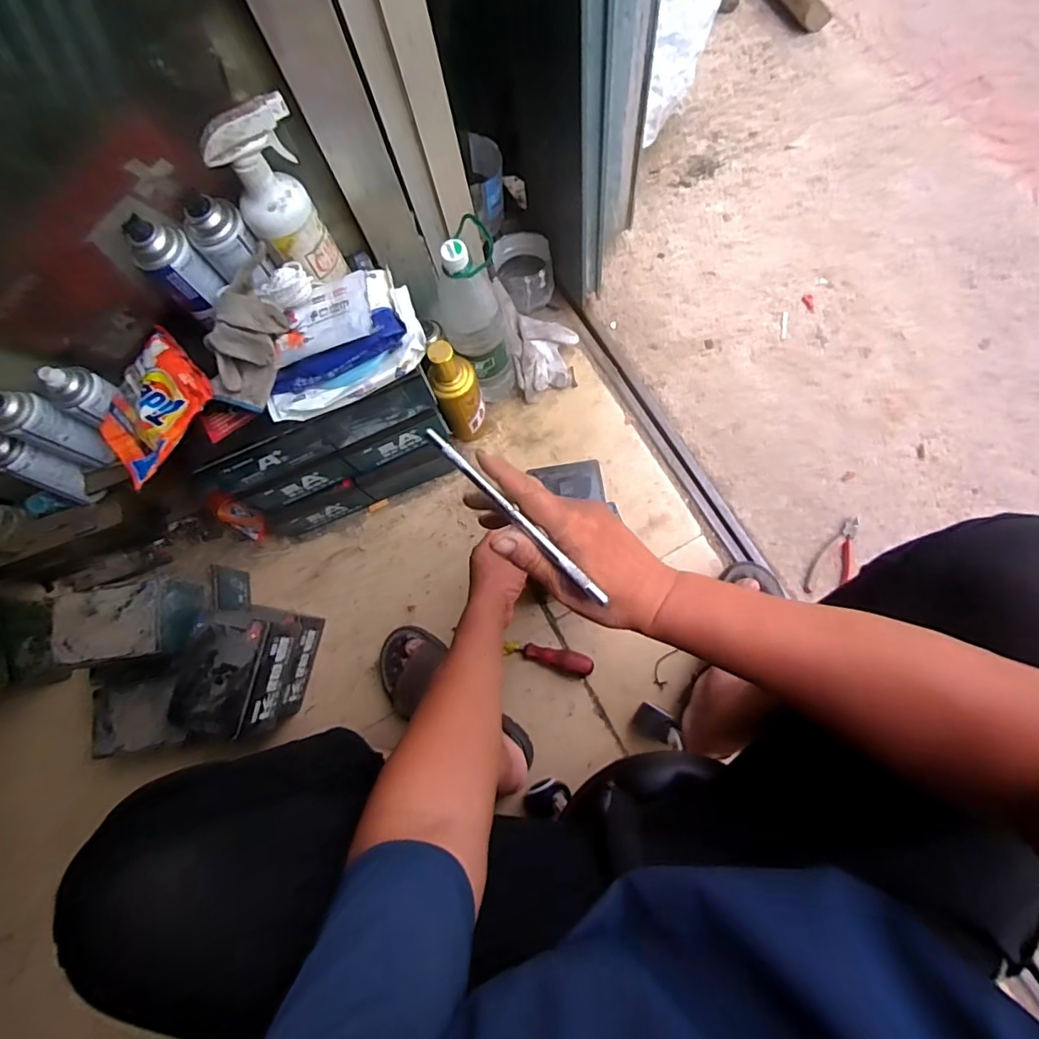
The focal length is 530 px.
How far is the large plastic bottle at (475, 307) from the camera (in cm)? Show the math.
Endpoints: (463, 216), (494, 401)
True size ≈ 28.1 cm
Size in pixels = √((494 − 463)² + (401 − 216)²) = 188 px
Depth = focal length × true size / size in pixels = 530 × 28.1 / 188 = 79.2 cm
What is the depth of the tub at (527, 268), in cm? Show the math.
Endpoints: (523, 231), (523, 314)
True size ≈ 14.6 cm
Size in pixels = 314 − 231 = 83 px
Depth = focal length × true size / size in pixels = 530 × 14.6 / 83 = 93.2 cm
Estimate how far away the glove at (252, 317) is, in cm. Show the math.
Endpoints: (265, 245), (220, 399)
True size ≈ 17.9 cm
Size in pixels = √((265 − 220)² + (399 − 245)²) = 160 px
Depth = focal length × true size / size in pixels = 530 × 17.9 / 160 = 59.3 cm
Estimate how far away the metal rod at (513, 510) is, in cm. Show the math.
Endpoints: (425, 429), (605, 605)
True size ≈ 17.8 cm
Size in pixels = √((605 − 425)² + (605 − 429)²) = 252 px
Depth = focal length × true size / size in pixels = 530 × 17.8 / 252 = 37.4 cm
